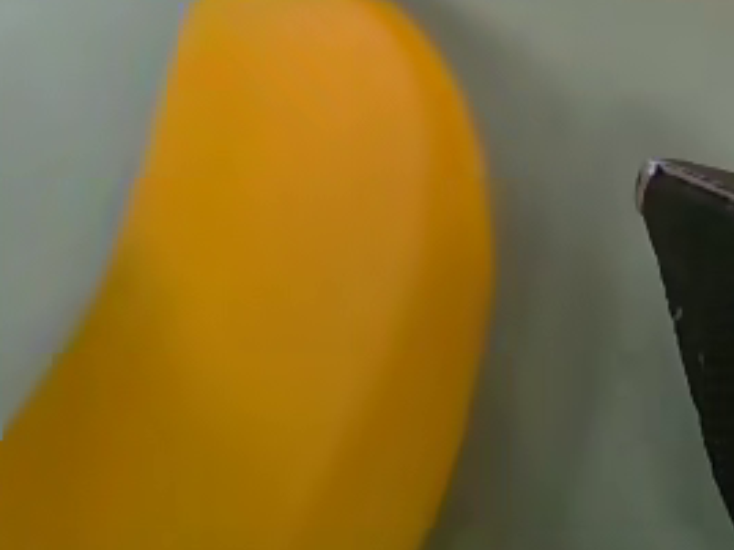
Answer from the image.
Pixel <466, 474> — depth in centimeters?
That's 11.2 cm.
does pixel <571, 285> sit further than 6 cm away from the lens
yes
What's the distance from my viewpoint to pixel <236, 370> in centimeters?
The camera is 9.5 cm from pixel <236, 370>.
